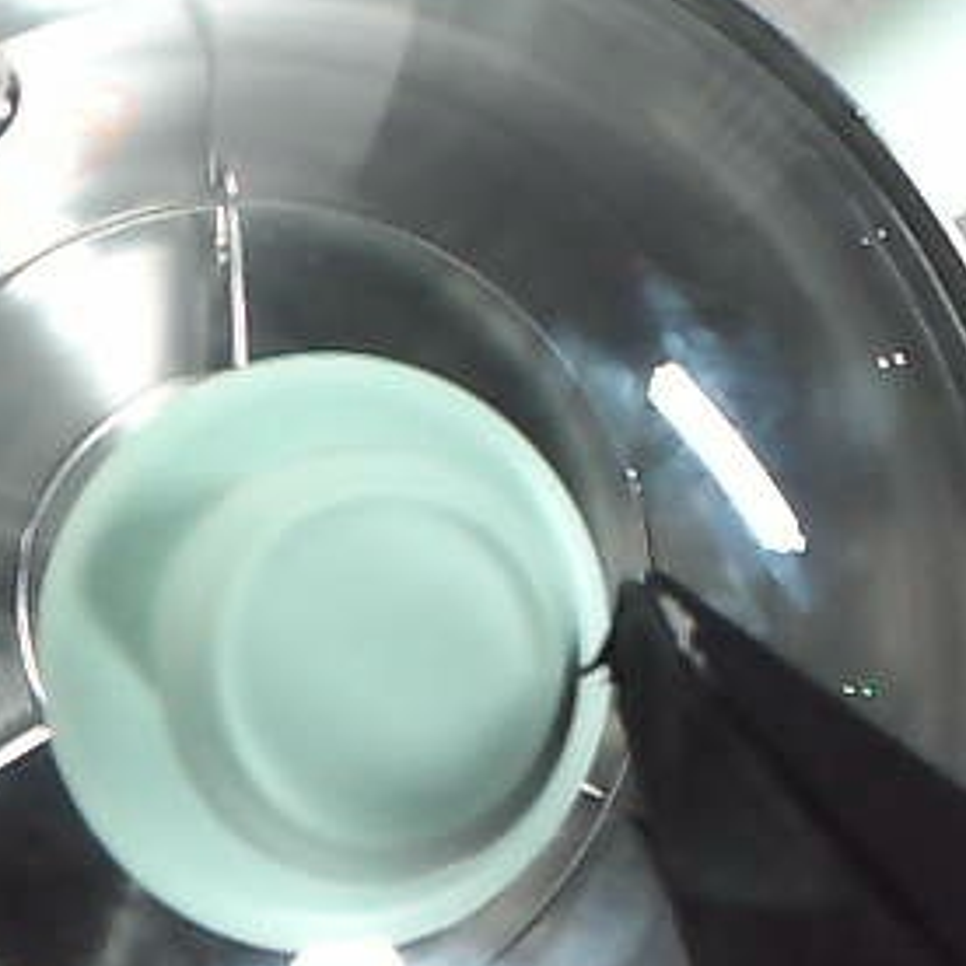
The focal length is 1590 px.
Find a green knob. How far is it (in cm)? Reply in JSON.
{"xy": [337, 628], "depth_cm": 11.2}
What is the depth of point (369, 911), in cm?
12.0
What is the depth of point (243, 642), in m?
0.11
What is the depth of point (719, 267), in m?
0.17
